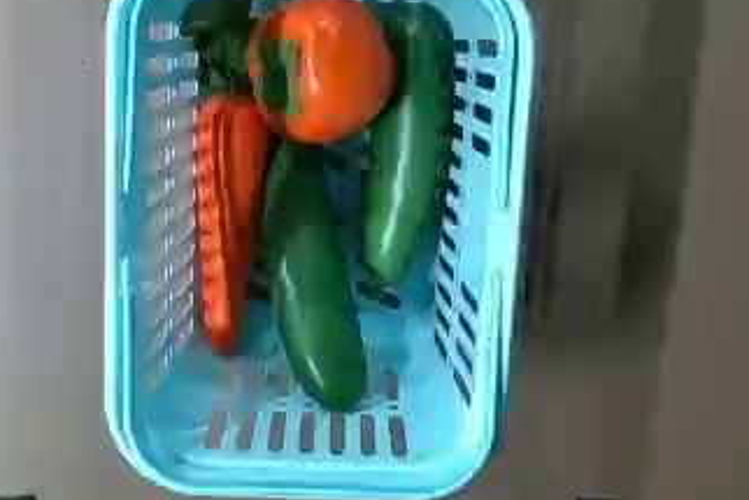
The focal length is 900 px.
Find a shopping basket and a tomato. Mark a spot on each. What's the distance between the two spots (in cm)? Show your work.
Shopping basket: pixel (291, 473), depth ~ 44.9 cm
Tomato: pixel (317, 66), depth ~ 48.7 cm
Offset in the image plane ~ 20.8 cm
Depth offset = 48.7 - 44.9 = 3.8 cm
Distance = sqrt(offset in the image plane**2 + depth offset**2) = sqrt(20.8**2 + 3.8**2) = 21.1 cm
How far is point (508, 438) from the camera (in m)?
0.615
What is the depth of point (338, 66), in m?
0.488
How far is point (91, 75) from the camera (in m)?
0.564
